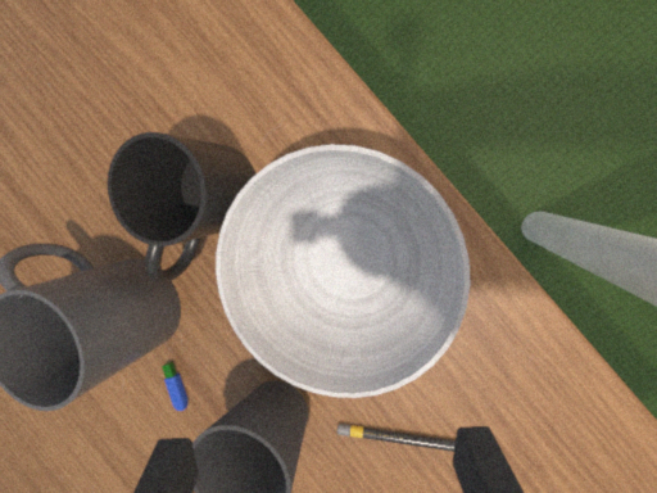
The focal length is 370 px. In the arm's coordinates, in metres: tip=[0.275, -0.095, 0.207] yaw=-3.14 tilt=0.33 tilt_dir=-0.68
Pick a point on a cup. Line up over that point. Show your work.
Cup: at (247, 456)
Where the gripper would land: (383, 283)
Gap right in the picture ≈ -0.106 m
Gap up in the picture ≈ -0.140 m
Picture right, in the arm's axes = (cos(yaw), sin(yaw)) = (cos(-3.14), sin(-3.14)) = (-1.000, -0.002)
Picture up, in the arm's axes = (-sin(yaw), cos(yaw)) = (0.002, -1.000)
Move = gap right × picture right + gap up × picture up = -0.106 × (-1.000, -0.002) + (-0.140) × (0.002, -1.000) = (0.106, 0.140) m
Target = tip + move = (0.275, -0.095) + (0.106, 0.140) = (0.381, 0.045) m
Length of the move = √(0.106² + 0.140²) = 0.176 m
Lined up before moving (within 0.02 m)? 0.176 ≥ 0.02, so no
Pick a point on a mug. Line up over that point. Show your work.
Mug: at (172, 193)
Where the gripper would land: (383, 283)
Gap right in the picture ≈ -0.164 m
Gap up in the picture ≈ 0.069 m
Picture right, in the arm's axes = (cos(yaw), sin(yaw)) = (cos(-3.14), sin(-3.14)) = (-1.000, -0.002)
Picture up, in the arm's axes = (-sin(yaw), cos(yaw)) = (0.002, -1.000)
Move = gap right × picture right + gap up × picture up = -0.164 × (-1.000, -0.002) + 0.069 × (0.002, -1.000) = (0.164, -0.069) m
Target = tip + move = (0.275, -0.095) + (0.164, -0.069) = (0.439, -0.164) m
Length of the move = √(0.164² + (-0.069)²) = 0.178 m
Lined up before moving (within 0.02 m)? 0.178 ≥ 0.02, so no
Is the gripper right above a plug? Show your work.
Plug: at (175, 387)
Where the gripper would land: (383, 283)
Gap right in the picture ≈ -0.183 m
Gap up in the picture ≈ -0.102 m
Picture right, in the arm's axes = (cos(yaw), sin(yaw)) = (cos(-3.14), sin(-3.14)) = (-1.000, -0.002)
Picture up, in the arm's axes = (-sin(yaw), cos(yaw)) = (0.002, -1.000)
Move = gap right × picture right + gap up × picture up = -0.183 × (-1.000, -0.002) + (-0.102) × (0.002, -1.000) = (0.183, 0.102) m
Target = tip + move = (0.275, -0.095) + (0.183, 0.102) = (0.458, 0.007) m
Length of the move = √(0.183² + 0.102²) = 0.210 m
Lined up (within 0.02 m)? 0.210 ≥ 0.02, so no
